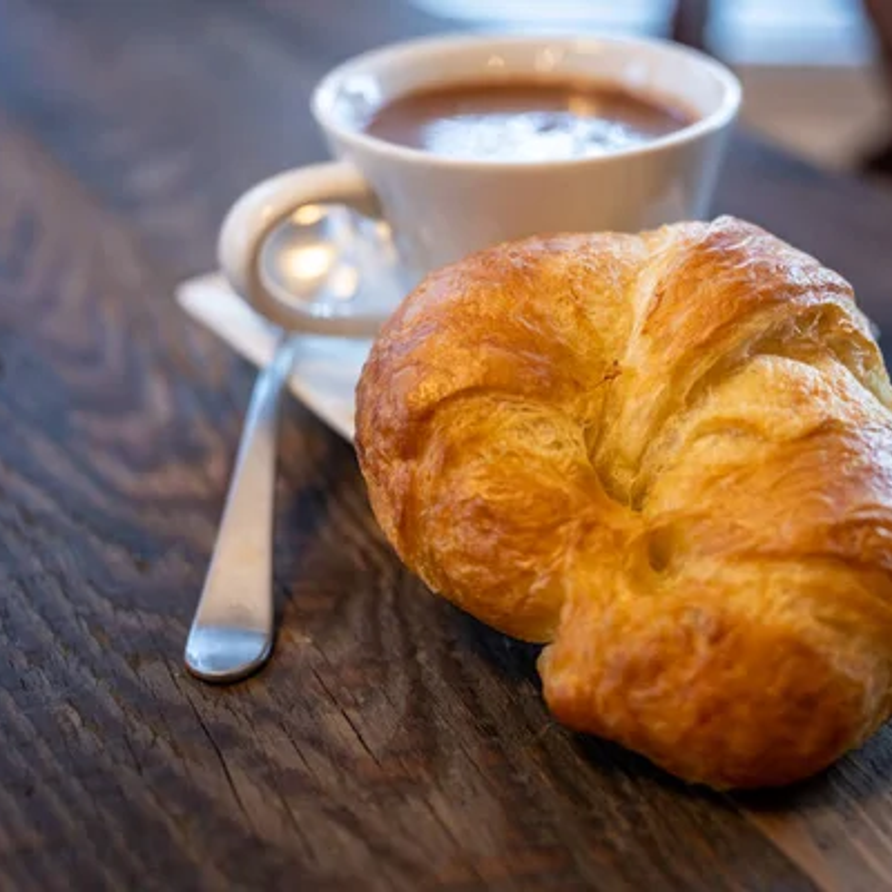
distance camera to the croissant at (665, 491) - 0.317 metres
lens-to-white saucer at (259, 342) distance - 0.426 metres
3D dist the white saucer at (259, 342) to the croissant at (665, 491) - 0.148 metres
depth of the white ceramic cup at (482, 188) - 0.388 metres
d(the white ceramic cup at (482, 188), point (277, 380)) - 0.069 metres
